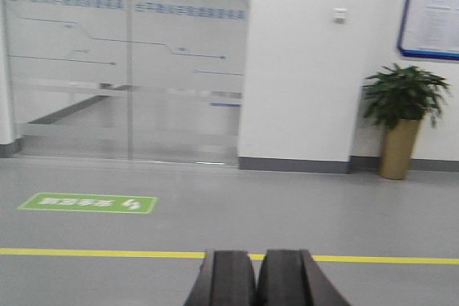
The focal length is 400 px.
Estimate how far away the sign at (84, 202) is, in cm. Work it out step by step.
Physical span: about 76.2 cm
Opposite edges: (25, 200), (155, 205)
Apparent span = sqrt((155 - 25)^2 + (205 - 200)^2) = 130 px
Depth = focal length * physical span / apparent span = 400 * 76.2 / 130 = 234.5 cm
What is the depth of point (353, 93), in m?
3.215
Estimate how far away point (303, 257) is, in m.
0.141
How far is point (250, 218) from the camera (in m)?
2.408
